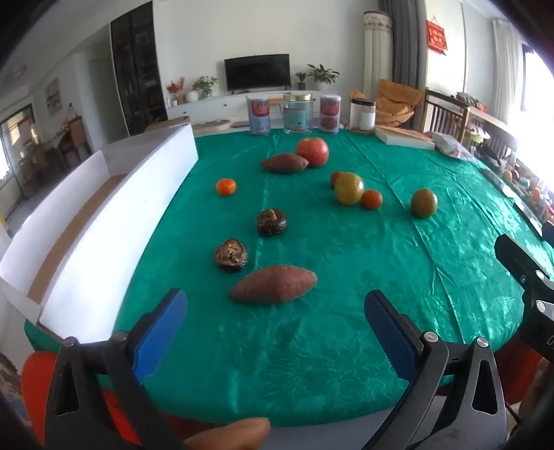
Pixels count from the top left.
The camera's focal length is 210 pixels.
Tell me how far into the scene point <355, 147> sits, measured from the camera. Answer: 502 mm
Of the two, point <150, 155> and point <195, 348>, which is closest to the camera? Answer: point <195, 348>
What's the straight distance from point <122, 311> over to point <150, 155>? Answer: 232 mm
